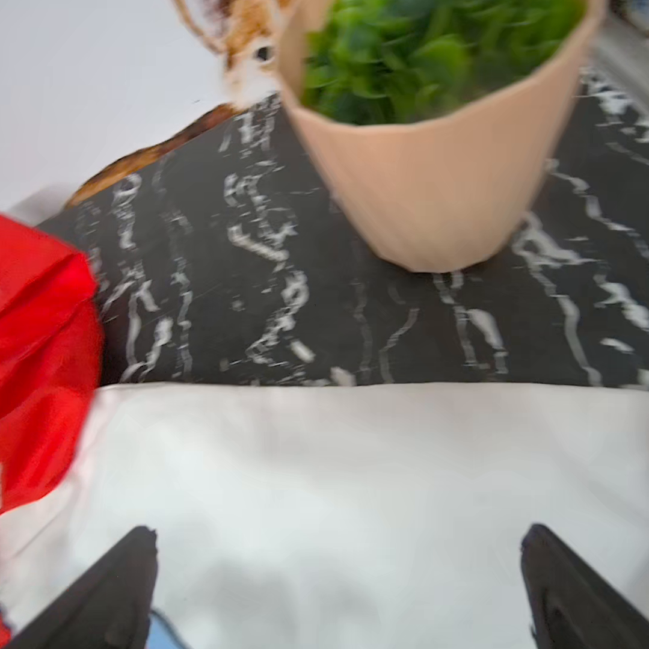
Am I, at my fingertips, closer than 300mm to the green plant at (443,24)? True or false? True.
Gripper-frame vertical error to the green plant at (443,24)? 114mm up.
